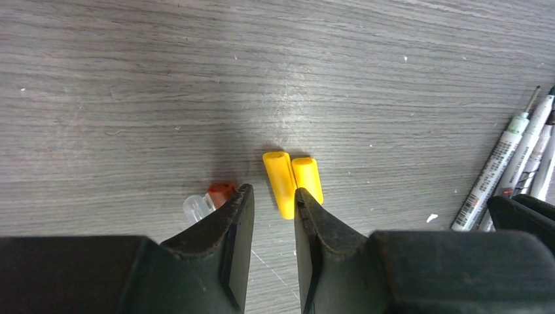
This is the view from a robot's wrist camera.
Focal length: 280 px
[request] Going 0.99 inches along the direction the fingers point: short of the yellow cap at (276, 159) still? Answer in JSON.
[reply] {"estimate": false}
[request] Along the direction of approach, how far does the white pen at (472, 207) lie ahead of the tips? Answer in inches. Answer in JSON.
[reply] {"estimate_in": 1.1}
[request] Align with the white pen at (472, 207): left or right? Answer in JSON.
[reply] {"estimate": "right"}
[request] Q: lateral offset of the brown cap at (222, 190) from the end effector's fingertips. Answer in inches. Answer in JSON. Use signs: + is right.
[reply] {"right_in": -1.0}
